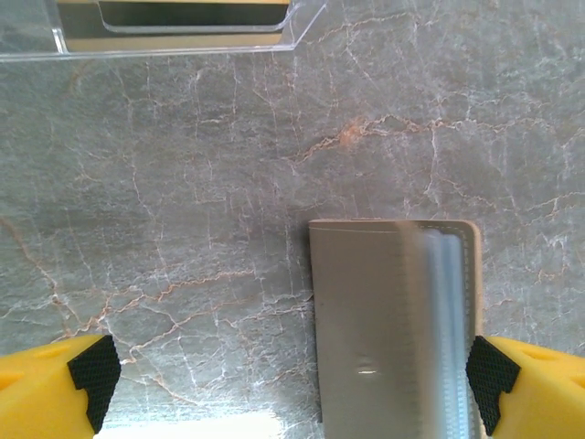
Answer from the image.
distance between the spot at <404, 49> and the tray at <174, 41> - 130 mm
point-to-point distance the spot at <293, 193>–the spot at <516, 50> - 210 mm
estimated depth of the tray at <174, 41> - 147 mm
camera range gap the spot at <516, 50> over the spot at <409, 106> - 48 mm
